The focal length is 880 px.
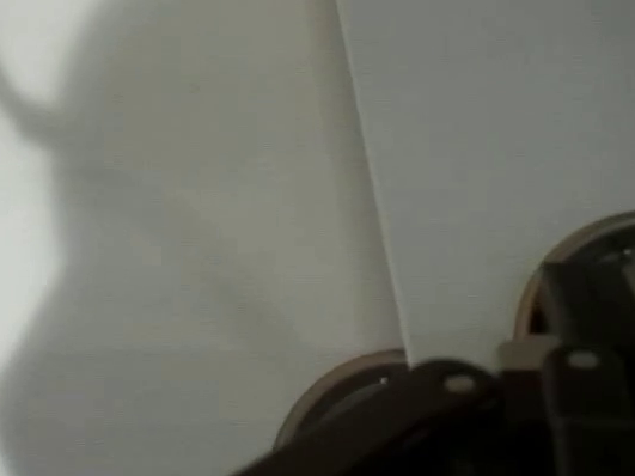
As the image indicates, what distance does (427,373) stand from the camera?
0.12 metres

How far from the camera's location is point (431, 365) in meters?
0.12

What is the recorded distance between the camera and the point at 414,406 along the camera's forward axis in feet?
0.37

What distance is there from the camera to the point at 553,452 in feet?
0.32

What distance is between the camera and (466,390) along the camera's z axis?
0.380ft

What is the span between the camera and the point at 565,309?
0.14m

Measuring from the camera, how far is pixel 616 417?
0.10 m

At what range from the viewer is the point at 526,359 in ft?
0.44
